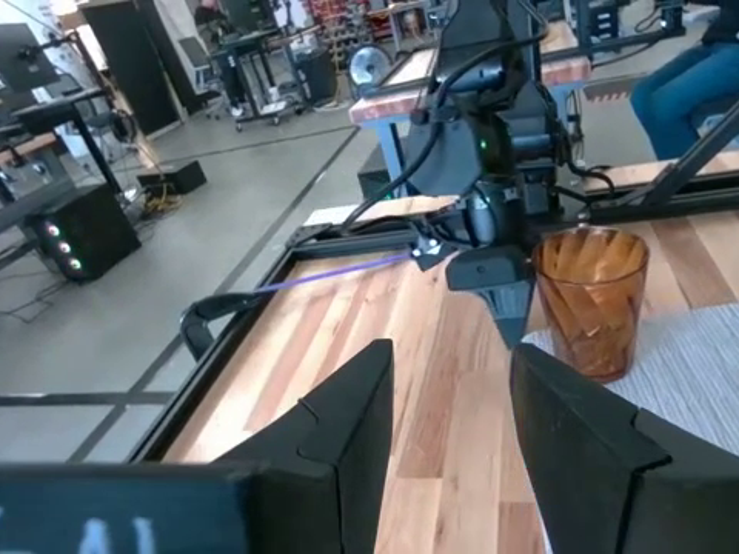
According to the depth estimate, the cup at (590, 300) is 0.39 m from the camera.
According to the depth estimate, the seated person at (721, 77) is 1.46 m from the camera.
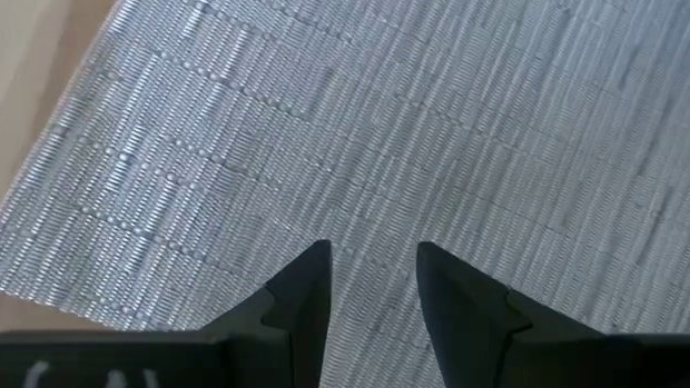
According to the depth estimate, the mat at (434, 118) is 0.15 m from the camera.
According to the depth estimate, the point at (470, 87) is 0.15 m from the camera.
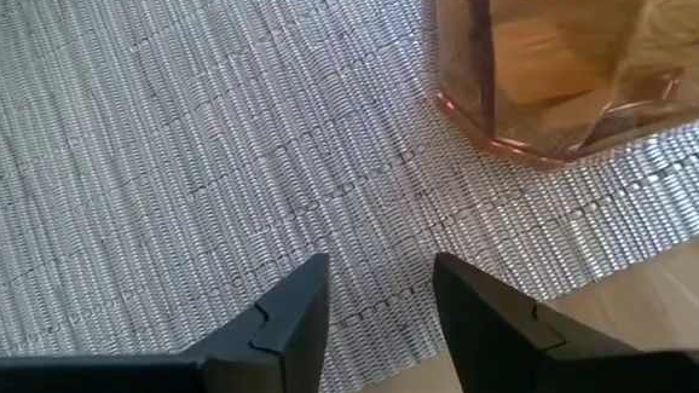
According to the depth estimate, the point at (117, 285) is 0.12 m from the camera.
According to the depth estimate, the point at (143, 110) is 0.13 m from the camera.
